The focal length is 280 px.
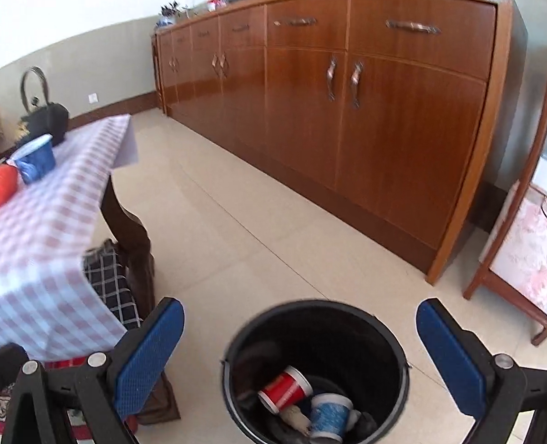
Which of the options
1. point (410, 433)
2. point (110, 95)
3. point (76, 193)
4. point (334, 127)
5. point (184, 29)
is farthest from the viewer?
point (110, 95)

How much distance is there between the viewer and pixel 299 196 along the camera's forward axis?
3.541 ft

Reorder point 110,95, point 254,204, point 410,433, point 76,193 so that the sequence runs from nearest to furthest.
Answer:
point 76,193 < point 410,433 < point 254,204 < point 110,95

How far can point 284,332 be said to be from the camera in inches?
16.51

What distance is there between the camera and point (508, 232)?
47.6 centimetres

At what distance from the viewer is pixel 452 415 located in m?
0.39

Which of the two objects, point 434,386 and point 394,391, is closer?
point 394,391

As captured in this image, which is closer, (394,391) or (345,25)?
(394,391)

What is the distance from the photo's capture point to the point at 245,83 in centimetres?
106.1

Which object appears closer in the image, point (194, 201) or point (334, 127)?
point (334, 127)

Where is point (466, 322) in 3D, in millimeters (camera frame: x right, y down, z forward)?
(503, 271, 575)

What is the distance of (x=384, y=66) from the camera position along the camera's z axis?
56.1cm

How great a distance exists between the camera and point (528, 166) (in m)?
0.39

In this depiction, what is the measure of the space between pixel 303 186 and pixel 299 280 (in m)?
0.41

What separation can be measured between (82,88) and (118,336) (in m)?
2.73

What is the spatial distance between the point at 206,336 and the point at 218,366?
0.09 m

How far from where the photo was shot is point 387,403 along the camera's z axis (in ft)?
1.00

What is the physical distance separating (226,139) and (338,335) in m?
1.22

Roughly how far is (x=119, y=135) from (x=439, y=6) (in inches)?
29.00

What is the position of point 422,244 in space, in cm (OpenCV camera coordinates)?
(40.7, 6.2, 68.6)

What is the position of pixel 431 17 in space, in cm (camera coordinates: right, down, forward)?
(32.2, -43.9, 40.3)

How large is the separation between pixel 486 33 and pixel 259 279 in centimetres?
80.9

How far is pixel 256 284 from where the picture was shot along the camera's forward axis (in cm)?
74.3
